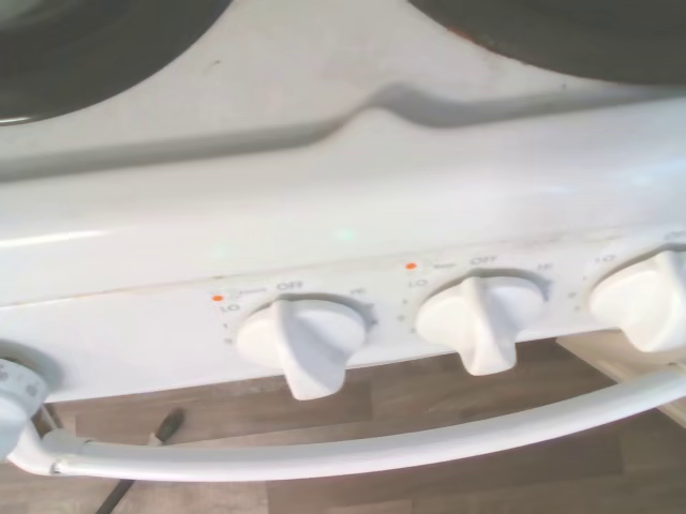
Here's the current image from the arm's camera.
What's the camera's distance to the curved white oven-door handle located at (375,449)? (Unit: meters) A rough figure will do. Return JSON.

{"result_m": 0.34}

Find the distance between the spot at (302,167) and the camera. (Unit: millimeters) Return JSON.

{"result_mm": 198}

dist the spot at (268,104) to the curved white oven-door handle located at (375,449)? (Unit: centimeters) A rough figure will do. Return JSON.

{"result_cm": 20}

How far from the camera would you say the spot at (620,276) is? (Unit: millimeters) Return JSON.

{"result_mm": 242}

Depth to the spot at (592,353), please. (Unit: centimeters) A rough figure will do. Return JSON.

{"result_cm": 97}

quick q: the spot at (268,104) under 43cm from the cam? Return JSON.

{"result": true}

